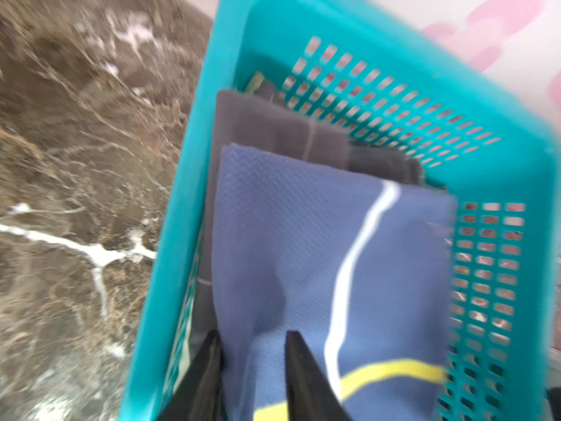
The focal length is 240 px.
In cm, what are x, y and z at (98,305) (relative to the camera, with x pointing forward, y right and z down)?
(15.8, -13.3, 6.5)

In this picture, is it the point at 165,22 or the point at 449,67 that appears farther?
the point at 165,22

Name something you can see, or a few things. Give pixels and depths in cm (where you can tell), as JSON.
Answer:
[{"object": "pillowcase", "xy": [290, 236]}, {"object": "basket", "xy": [509, 120], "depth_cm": 16.6}]

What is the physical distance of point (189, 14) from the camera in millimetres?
187

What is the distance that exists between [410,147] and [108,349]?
275mm

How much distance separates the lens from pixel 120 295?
16.3 centimetres

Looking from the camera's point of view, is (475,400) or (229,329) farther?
(475,400)

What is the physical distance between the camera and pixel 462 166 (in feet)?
0.694

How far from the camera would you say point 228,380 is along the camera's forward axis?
8.4cm

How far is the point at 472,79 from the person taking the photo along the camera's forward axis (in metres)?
0.152

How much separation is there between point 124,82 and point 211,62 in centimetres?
12.4

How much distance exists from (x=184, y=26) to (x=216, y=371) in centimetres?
22.8

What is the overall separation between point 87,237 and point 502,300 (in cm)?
30.9

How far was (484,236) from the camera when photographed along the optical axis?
21.2cm

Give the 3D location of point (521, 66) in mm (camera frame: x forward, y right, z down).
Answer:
(186, 169, -96)

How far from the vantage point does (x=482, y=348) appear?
19.7cm

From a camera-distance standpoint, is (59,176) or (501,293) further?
(501,293)

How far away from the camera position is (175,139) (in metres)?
0.181
